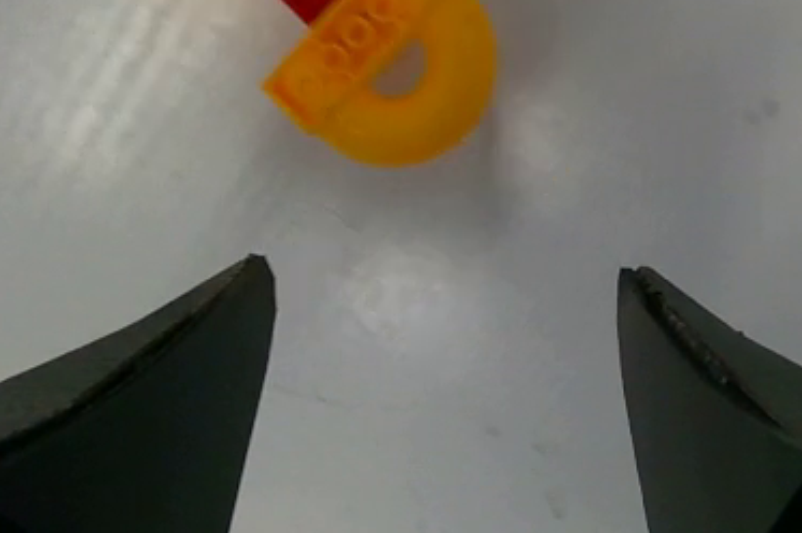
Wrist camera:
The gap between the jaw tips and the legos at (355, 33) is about 0.06 m.
